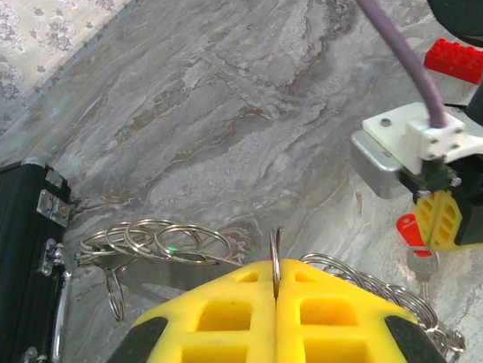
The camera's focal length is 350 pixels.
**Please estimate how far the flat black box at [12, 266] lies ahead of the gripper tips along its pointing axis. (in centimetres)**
14.6 centimetres

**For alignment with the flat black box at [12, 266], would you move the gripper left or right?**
Left

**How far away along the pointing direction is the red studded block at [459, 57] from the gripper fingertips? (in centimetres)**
32.4 centimetres

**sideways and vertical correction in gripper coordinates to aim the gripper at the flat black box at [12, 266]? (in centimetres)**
Left 21.7 centimetres; down 13.8 centimetres

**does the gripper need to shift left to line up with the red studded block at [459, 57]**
No

